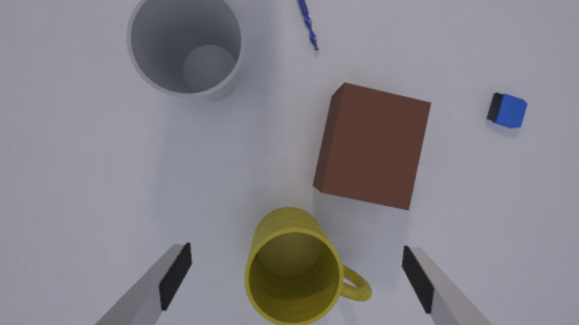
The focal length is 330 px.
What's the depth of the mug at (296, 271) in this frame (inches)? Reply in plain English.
The camera is separated from the mug at (296, 271) by 12.8in.
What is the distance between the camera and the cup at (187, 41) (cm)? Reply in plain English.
The z-distance from the camera to the cup at (187, 41) is 29.9cm.
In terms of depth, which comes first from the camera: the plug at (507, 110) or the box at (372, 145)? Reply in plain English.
From the camera's viewpoint, the closer of the plug at (507, 110) and the box at (372, 145) is the box.
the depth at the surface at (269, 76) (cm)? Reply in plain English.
Relative to the camera, the surface at (269, 76) sits at a depth of 32.4cm.
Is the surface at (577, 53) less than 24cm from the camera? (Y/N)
N.
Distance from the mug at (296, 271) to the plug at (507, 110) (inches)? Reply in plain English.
A straight line from the plug at (507, 110) to the mug at (296, 271) would be 10.4in long.
